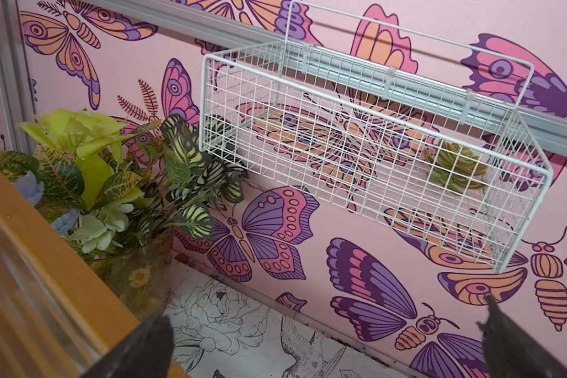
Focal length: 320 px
The plant at <129, 200> lies ahead of the gripper tips, along the gripper axis, by 26.2 centimetres.
Seen from the wrist camera, the plant at <129, 200> is offset from the fingertips by 24.1 centimetres to the left.
